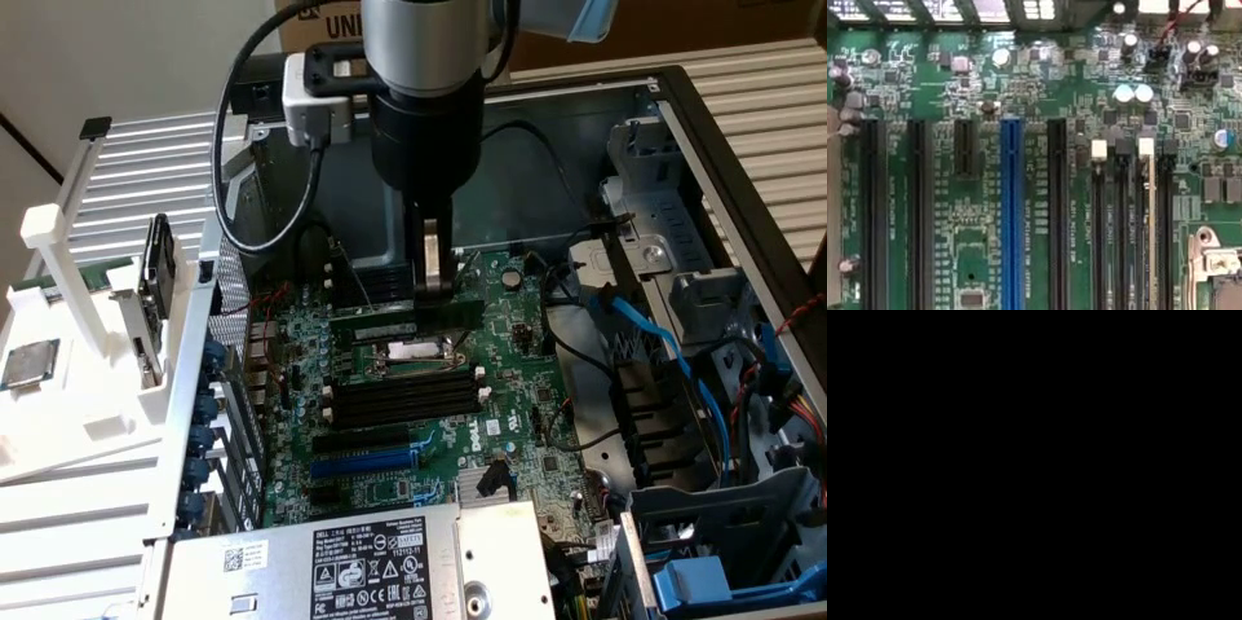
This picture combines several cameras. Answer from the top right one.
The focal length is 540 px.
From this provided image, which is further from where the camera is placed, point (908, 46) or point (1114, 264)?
point (908, 46)

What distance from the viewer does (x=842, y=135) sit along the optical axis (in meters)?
0.26

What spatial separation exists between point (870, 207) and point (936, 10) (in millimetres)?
90

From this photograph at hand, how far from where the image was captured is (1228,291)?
0.24m

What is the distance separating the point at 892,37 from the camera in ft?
0.88

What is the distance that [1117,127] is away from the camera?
25.1 centimetres

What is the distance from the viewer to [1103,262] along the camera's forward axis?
243 millimetres

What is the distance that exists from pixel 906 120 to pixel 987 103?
0.04 m

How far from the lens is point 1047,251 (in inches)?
9.75

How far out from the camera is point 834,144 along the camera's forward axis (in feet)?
0.83

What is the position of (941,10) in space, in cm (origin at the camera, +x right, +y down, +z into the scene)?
(-3.8, -6.1, 24.7)

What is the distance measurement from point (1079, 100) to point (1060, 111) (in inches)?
0.41

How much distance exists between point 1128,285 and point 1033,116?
90 millimetres

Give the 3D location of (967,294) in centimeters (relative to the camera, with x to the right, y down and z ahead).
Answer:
(-3.0, 6.3, 24.7)

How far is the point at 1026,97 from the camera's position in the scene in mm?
259

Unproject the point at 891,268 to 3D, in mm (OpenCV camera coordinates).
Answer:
(-64, 51, 251)

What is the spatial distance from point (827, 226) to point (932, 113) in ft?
0.22

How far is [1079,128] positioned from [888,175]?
8.9 cm

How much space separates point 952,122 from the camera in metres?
0.26
